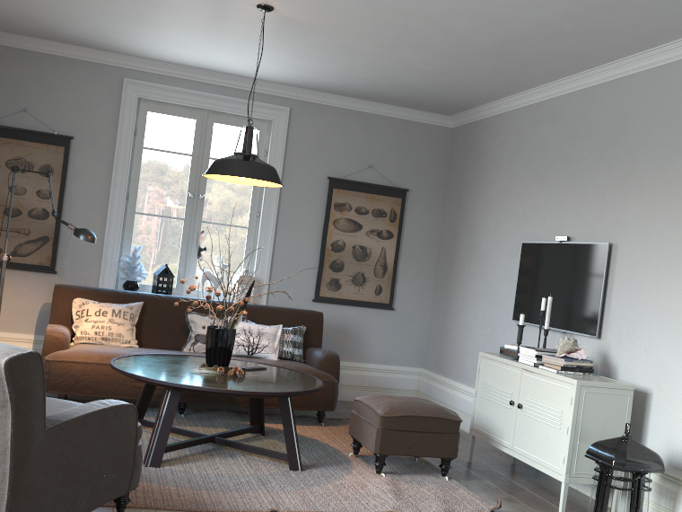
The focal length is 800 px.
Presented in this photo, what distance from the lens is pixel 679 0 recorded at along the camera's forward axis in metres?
4.00

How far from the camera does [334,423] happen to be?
6.12 m

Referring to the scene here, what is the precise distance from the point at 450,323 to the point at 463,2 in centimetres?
340

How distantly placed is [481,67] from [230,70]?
2191 mm

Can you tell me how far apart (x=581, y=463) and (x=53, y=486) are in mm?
2822

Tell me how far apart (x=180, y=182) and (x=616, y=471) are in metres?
4.35

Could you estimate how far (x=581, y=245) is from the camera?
5.31m

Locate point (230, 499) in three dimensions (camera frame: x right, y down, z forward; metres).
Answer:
(-0.55, 1.20, 3.90)

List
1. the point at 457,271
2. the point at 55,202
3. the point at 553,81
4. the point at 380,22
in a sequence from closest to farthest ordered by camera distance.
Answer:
the point at 380,22 → the point at 553,81 → the point at 55,202 → the point at 457,271

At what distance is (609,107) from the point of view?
526cm

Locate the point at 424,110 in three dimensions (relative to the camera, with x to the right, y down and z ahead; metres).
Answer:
(0.77, -1.34, 7.39)

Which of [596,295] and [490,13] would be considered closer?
[490,13]

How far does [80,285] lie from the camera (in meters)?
6.61

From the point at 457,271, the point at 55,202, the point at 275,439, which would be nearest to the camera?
the point at 275,439

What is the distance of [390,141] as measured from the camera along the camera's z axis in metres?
7.40

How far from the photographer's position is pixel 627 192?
498 centimetres

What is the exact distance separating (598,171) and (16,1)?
4.08 m

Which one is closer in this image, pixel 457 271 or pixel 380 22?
pixel 380 22

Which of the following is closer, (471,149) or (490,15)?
(490,15)

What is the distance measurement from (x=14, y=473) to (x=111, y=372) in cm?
269

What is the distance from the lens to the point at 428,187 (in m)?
7.53

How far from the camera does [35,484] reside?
2.83 m

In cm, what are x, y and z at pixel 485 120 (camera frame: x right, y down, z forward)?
(125, -118, 696)
